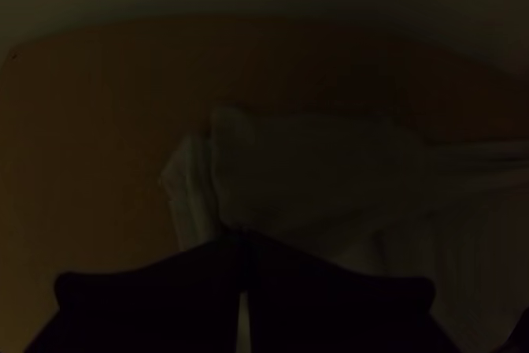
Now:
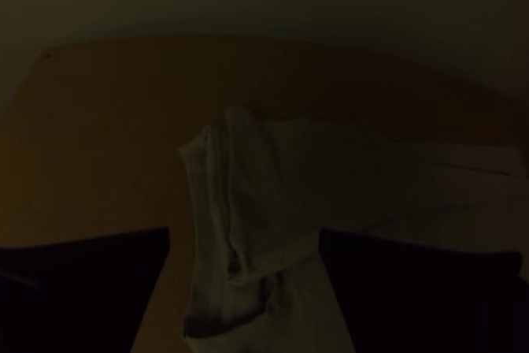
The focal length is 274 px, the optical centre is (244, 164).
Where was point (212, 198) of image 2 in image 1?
[201, 241]
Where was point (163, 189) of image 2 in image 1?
[142, 224]
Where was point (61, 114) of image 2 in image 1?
[25, 126]
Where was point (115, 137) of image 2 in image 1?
[84, 154]
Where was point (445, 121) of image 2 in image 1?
[471, 115]
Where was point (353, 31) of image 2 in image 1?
[368, 5]
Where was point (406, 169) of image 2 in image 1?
[435, 181]
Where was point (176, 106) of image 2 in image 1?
[156, 109]
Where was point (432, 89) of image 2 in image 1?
[456, 75]
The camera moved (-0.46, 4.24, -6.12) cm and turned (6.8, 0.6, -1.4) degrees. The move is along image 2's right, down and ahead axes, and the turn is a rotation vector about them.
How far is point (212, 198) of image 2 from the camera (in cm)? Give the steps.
Match in image 1: (201, 241)
Lens distortion: small
Without the rotation = (201, 241) rotated by (-6.8, -0.6, 1.4) degrees = (194, 276)
Disparity in y = 276 - 198 = 78 px
Pixels from centre = 276 - 164 = 112 px
Depth = (focal length * move down - pixels from centre * move ahead) / disparity = (274 * 4.24 - 112 * (-6.12)) / 78 = (1161.76 - (-685.44)) / 78 = 1847.2 / 78 = 23.7 cm
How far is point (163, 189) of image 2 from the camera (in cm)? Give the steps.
Match in image 1: (142, 224)
Lens distortion: too large to triangulate
Depth: about 24.6 cm
